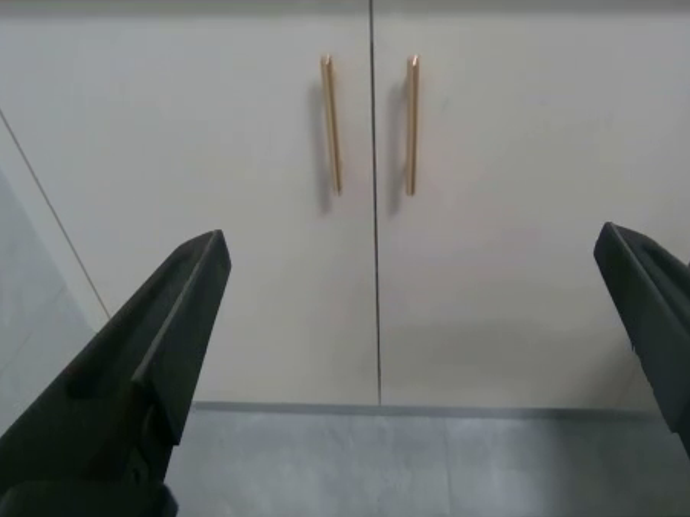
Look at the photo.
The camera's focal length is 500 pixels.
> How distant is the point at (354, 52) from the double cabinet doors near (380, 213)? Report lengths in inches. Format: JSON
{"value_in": 7.4}
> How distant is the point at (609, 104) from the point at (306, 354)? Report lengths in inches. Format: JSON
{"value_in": 20.9}
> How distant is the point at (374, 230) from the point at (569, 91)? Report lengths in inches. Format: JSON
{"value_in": 10.3}
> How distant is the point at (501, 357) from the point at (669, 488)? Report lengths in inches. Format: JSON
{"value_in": 15.9}
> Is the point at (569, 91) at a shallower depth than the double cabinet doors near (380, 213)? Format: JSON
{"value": true}
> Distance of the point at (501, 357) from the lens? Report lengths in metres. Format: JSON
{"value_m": 0.741}
